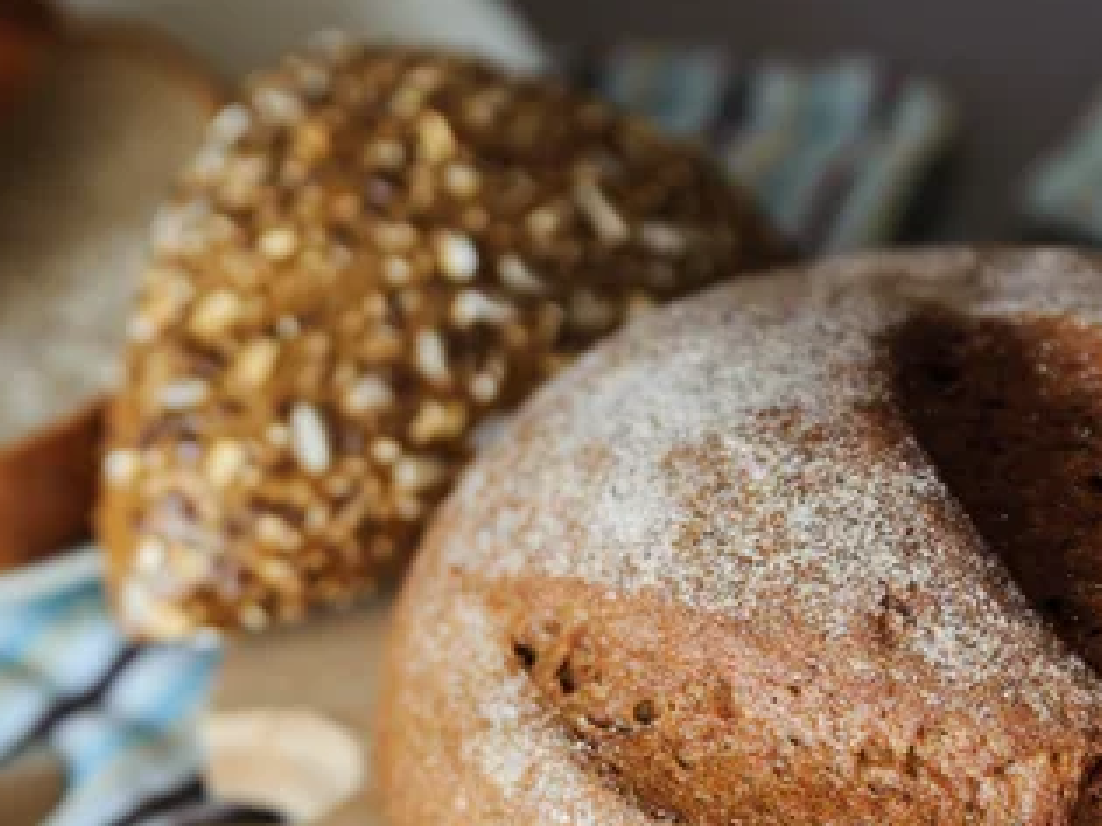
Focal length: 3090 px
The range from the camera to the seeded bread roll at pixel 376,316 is 440 millimeters.
